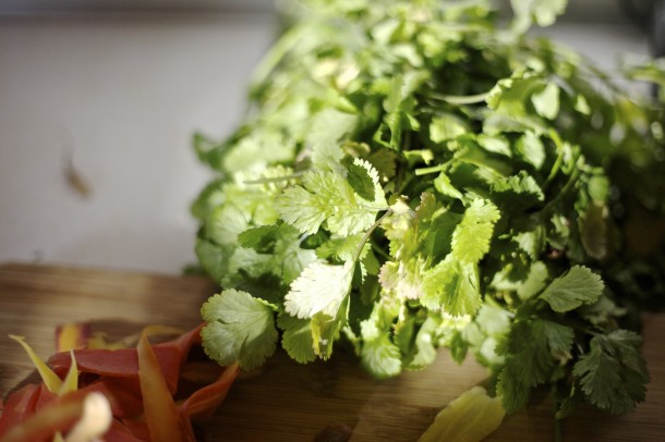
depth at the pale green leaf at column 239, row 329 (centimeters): 32.4
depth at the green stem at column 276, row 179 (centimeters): 34.4
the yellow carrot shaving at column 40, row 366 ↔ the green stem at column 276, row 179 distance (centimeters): 11.0
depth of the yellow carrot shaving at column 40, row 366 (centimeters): 31.5
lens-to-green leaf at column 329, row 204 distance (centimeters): 31.6
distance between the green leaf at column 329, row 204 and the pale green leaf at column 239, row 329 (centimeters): 5.7
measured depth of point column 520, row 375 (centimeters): 32.3
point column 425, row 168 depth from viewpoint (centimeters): 35.3
